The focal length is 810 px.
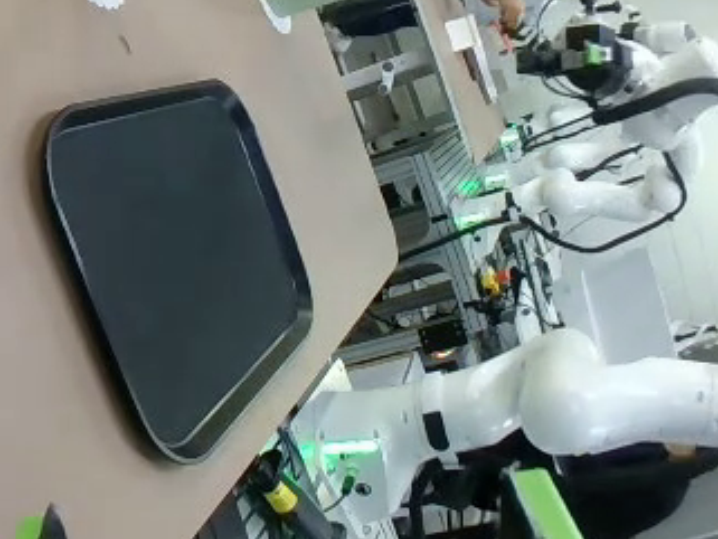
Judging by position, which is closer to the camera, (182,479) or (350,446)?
(182,479)

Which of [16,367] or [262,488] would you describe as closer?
[16,367]

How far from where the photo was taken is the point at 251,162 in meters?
0.80

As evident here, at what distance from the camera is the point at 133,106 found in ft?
1.97

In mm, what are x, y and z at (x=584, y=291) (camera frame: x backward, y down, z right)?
(-2771, 84, 793)

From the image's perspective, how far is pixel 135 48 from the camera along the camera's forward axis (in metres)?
0.64

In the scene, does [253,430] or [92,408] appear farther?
[253,430]

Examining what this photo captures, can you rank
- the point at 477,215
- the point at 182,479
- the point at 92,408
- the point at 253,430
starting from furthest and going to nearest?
the point at 477,215
the point at 253,430
the point at 182,479
the point at 92,408

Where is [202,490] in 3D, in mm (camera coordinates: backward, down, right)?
(-568, 162, -111)

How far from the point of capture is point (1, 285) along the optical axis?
0.43 m

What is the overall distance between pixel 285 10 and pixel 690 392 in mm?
715

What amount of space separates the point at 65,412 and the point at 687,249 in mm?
4354

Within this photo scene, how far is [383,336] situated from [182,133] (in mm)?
2119

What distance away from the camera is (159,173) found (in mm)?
626

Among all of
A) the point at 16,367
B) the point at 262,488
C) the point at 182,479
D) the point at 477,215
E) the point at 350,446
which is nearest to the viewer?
the point at 16,367

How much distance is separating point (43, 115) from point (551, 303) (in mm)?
2529

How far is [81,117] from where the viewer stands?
0.53 m

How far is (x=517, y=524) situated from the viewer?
0.13m

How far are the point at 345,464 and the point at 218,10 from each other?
1.940 ft

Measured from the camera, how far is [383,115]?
2.81m

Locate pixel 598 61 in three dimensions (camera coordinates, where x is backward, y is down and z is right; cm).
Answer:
(-99.6, -26.4, 31.3)

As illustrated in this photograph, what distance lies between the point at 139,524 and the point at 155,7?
45.1 centimetres

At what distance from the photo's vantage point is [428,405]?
3.510 ft
